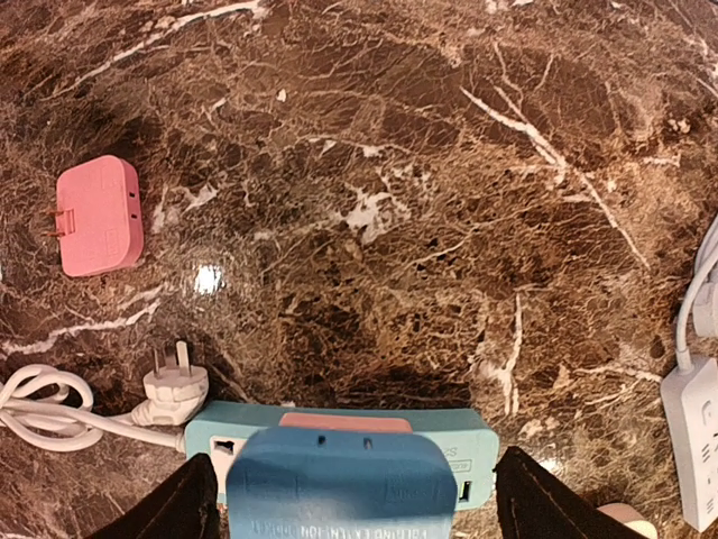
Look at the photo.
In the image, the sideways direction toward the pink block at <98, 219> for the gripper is left.
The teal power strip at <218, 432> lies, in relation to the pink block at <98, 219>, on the right side of it in the image.
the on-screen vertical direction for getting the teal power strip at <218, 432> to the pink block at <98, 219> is up
